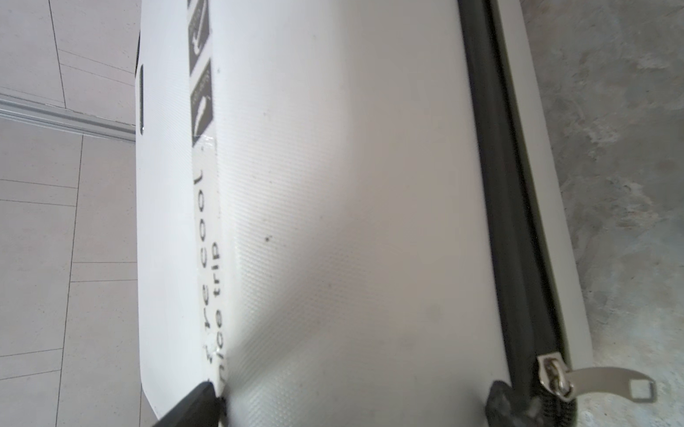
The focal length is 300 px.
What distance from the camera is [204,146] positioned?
0.099m

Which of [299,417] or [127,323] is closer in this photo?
[299,417]

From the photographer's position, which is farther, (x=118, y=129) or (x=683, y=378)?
(x=118, y=129)

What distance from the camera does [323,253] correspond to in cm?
7.6

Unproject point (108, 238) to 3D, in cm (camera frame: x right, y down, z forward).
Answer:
(-54.1, 5.6, 68.9)

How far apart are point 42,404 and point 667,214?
92.9 centimetres

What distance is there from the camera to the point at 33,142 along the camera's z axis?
0.651m

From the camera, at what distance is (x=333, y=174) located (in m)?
0.076

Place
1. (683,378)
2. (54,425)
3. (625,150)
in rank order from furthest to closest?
(54,425) > (625,150) > (683,378)

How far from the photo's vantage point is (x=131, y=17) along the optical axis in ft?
1.563

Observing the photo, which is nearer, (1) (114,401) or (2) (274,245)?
(2) (274,245)

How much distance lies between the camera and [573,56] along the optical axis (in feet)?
0.682

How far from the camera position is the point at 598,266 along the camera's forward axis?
0.185 m

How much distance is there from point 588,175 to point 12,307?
2.983 ft

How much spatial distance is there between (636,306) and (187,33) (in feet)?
0.875

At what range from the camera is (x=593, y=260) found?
0.187 meters

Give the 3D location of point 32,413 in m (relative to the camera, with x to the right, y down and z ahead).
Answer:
(-0.591, 0.357, 0.549)

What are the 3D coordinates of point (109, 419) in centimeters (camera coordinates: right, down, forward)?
(-49.4, 41.0, 61.0)

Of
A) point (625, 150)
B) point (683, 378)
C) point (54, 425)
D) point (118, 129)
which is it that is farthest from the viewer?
point (118, 129)

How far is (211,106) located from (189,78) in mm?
36

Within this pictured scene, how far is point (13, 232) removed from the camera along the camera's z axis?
60.1 cm

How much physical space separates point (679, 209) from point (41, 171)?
97.0 cm

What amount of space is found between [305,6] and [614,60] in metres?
0.216
